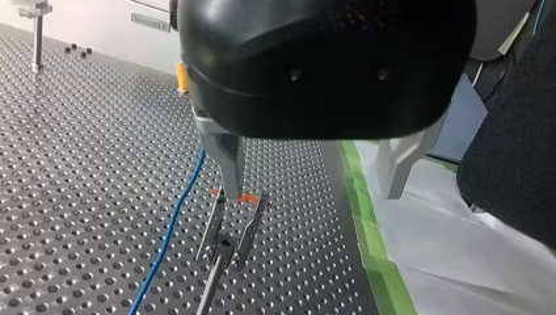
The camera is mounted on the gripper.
- camera to the forked metal clip near <224, 248> distance pls
Use mm. Answer in JSON.
- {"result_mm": 262}
- Who's closer to the camera, the surface at <203, 185> or the surface at <219, 255>? Answer in JSON.
- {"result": "surface at <219, 255>"}
- Need depth of the surface at <83, 59> from the camera. Use mm. Answer in JSON.
- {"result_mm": 763}
- Measure how far the forked metal clip near <224, 248> and the surface at <481, 189> are from each other. Use mm. Answer in JSON.
- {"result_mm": 723}
- Compute the depth of the surface at <127, 231> in camera coordinates. Use mm. Answer in JSON.
- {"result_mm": 416}
- Which one is less deep in the scene, the surface at <395, 299> or the surface at <542, 49>? Answer in JSON.
- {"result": "surface at <395, 299>"}
